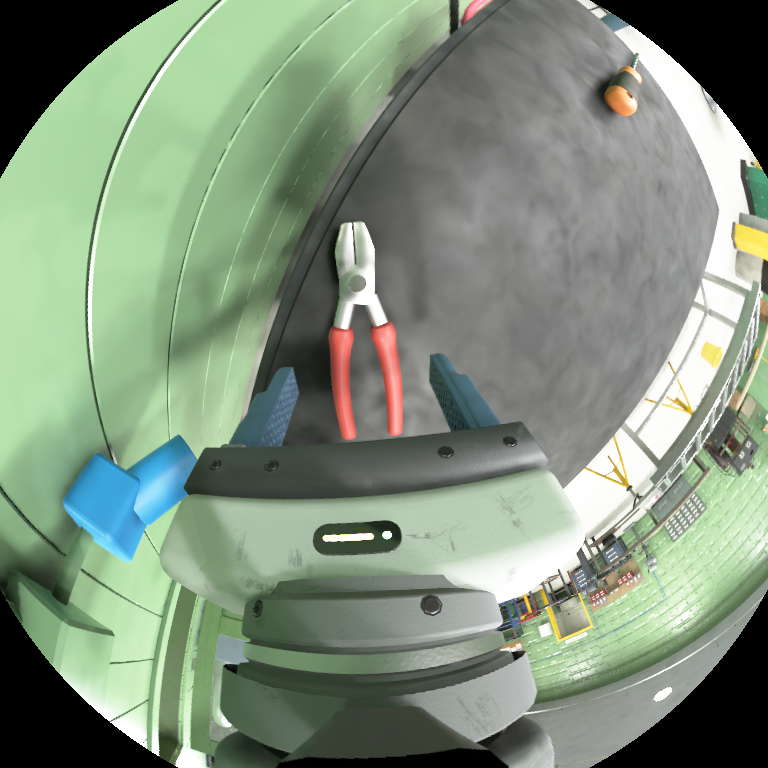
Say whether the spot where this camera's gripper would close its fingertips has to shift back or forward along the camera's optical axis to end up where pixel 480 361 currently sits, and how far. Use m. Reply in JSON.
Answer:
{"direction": "forward", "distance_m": 0.046}

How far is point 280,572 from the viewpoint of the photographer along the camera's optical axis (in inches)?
1.62

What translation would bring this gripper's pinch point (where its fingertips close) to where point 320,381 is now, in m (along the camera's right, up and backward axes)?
(-0.037, -0.004, -0.044)

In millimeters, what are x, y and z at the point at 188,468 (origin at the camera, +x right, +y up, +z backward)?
(-258, -111, -267)

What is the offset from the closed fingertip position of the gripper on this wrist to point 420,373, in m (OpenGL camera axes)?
(0.043, 0.002, -0.048)

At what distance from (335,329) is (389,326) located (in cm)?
3.7

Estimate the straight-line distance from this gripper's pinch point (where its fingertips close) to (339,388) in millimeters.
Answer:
39

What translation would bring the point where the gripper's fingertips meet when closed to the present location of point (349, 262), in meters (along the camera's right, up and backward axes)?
(-0.008, 0.070, 0.012)

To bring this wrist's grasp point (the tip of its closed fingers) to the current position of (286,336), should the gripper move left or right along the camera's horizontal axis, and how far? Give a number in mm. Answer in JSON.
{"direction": "left", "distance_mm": 59}

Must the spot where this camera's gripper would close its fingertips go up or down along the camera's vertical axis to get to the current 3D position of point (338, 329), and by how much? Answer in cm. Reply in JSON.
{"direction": "up", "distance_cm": 3.1}

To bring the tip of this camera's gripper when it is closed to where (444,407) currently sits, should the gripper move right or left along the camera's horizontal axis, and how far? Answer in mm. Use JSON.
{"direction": "right", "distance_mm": 45}

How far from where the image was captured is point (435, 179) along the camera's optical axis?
0.136m

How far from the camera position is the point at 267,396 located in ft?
0.411

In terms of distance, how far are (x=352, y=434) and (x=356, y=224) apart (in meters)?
0.164

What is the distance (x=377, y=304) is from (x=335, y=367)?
5.4 centimetres

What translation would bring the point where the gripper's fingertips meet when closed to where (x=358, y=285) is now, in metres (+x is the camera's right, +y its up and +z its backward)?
(-0.002, 0.056, 0.005)

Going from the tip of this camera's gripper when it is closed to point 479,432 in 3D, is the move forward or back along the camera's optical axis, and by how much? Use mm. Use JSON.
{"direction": "back", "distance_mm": 86}

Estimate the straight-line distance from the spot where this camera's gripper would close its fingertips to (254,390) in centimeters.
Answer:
11.2

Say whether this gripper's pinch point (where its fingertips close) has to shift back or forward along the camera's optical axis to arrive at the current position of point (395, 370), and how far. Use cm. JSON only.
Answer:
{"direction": "forward", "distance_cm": 2.9}

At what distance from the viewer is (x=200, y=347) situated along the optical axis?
483mm
